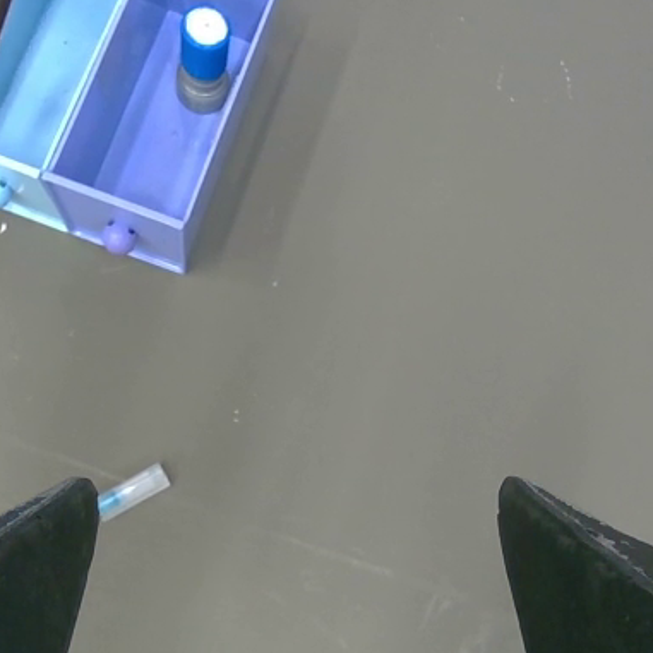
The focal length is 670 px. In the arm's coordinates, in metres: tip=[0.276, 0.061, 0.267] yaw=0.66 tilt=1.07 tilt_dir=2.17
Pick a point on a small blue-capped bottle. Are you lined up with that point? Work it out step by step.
Small blue-capped bottle: pixel (204, 28)
Where the gripper would land if it went straight down: (252, 519)
Gap right in the image ≈ -0.037 m
Gap up in the image ≈ 0.264 m
Image right, in the arm's axes = (cos(yaw), sin(yaw)) = (cos(0.66), sin(0.66)) = (0.790, 0.613)
Image up, in the arm's axes = (-sin(yaw), cos(yaw)) = (-0.613, 0.790)
Move = gap right · image right + gap up · image up = -0.037 · (0.790, 0.613) + 0.264 · (-0.613, 0.790) = (-0.191, 0.186) m
Target = tip + move = (0.276, 0.061) + (-0.191, 0.186) = (0.085, 0.247) m
Distance to move = √((-0.191)² + 0.186²) = 0.267 m
Lined up (within 0.02 m)? 0.267 ≥ 0.02, so no
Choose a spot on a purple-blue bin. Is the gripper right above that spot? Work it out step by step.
Purple-blue bin: pixel (136, 163)
Where the gripper would land if it went straight down: (252, 519)
Gap right in the image ≈ -0.078 m
Gap up in the image ≈ 0.218 m
Image right, in the arm's axes = (cos(yaw), sin(yaw)) = (cos(0.66), sin(0.66)) = (0.790, 0.613)
Image up, in the arm's axes = (-sin(yaw), cos(yaw)) = (-0.613, 0.790)
Move = gap right · image right + gap up · image up = -0.078 · (0.790, 0.613) + 0.218 · (-0.613, 0.790) = (-0.195, 0.124) m
Target = tip + move = (0.276, 0.061) + (-0.195, 0.124) = (0.081, 0.185) m
Distance to move = √((-0.195)² + 0.124²) = 0.231 m
Lined up (within 0.02 m)? 0.231 ≥ 0.02, so no
